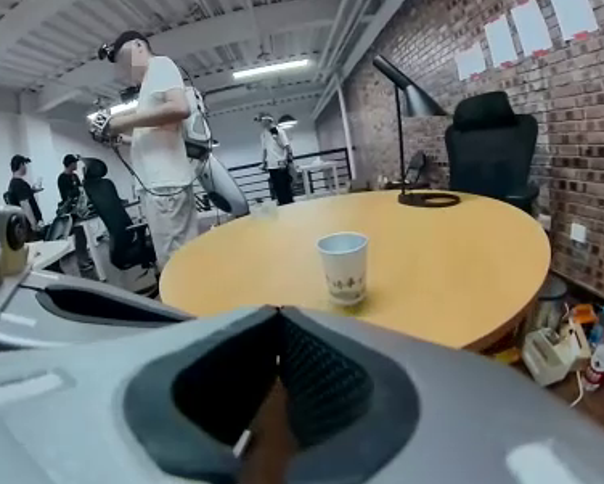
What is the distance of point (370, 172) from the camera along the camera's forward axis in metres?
4.36

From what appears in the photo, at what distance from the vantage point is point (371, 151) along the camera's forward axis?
3.97 meters

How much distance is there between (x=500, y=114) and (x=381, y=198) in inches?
30.30

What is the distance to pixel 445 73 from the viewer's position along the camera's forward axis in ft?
5.36

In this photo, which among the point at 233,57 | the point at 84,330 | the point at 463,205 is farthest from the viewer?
the point at 233,57

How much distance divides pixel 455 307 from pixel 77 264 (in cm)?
407.0

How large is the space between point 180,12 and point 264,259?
11.096ft

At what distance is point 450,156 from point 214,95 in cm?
482.3

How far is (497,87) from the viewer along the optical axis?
1.20m

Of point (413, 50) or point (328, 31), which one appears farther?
point (328, 31)

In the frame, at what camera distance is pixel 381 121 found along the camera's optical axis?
327.9 cm

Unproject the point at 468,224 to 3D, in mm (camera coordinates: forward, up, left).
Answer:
(538, 27, -406)

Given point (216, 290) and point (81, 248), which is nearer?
point (216, 290)

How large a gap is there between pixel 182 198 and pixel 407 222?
1067 millimetres

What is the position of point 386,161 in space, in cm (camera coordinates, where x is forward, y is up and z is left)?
(350.4, 119.9, -132.9)

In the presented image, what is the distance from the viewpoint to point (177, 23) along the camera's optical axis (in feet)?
6.77

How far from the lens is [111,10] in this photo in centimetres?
139.7

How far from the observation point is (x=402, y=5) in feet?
5.61

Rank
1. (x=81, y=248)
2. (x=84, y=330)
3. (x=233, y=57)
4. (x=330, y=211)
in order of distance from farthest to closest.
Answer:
(x=233, y=57)
(x=81, y=248)
(x=330, y=211)
(x=84, y=330)

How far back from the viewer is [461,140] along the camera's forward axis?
1.15 meters

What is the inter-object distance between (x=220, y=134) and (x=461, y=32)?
15.656ft

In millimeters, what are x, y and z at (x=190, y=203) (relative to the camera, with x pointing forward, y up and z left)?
(1215, 193, 606)

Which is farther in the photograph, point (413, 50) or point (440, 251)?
point (413, 50)
